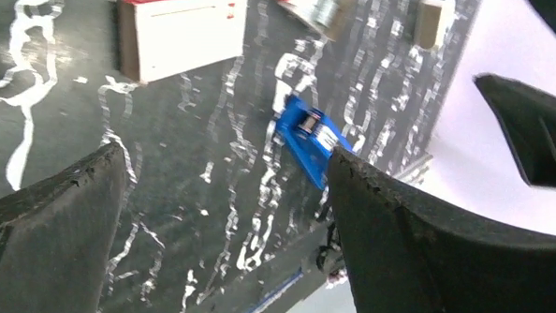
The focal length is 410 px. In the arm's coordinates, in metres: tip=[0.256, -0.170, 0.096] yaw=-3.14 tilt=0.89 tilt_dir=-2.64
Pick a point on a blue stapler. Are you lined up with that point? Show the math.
Blue stapler: at (306, 128)
Where the gripper would land, going straight down: (106, 87)
Error right in the picture ≈ 0.147 m
Error up in the picture ≈ -0.079 m
Picture right, in the arm's axes = (cos(yaw), sin(yaw)) = (cos(-3.14), sin(-3.14)) = (-1.000, -0.002)
Picture up, in the arm's axes = (-sin(yaw), cos(yaw)) = (0.002, -1.000)
Move = error right * picture right + error up * picture up = 0.147 * (-1.000, -0.002) + (-0.079) * (0.002, -1.000) = (-0.147, 0.079) m
New position = tip + move = (0.256, -0.170) + (-0.147, 0.079) = (0.109, -0.091) m
Length of the move = sqrt((-0.147)^2 + 0.079^2) = 0.167 m
Lined up (within 0.02 m)? 0.167 >= 0.02, so no
